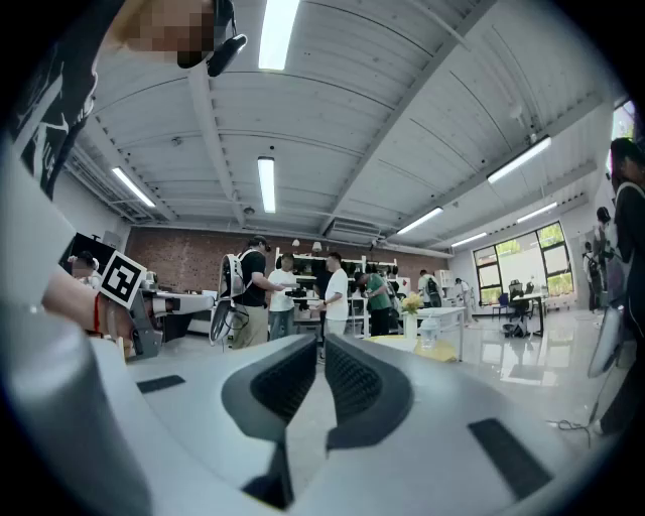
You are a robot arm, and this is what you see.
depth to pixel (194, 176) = 79in.
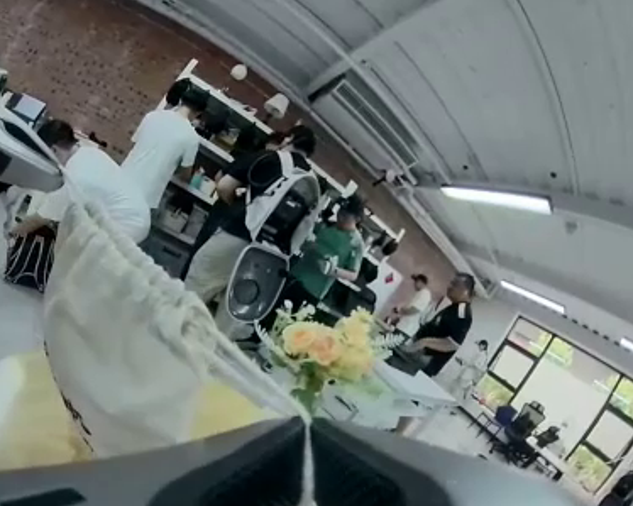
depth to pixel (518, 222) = 112in.
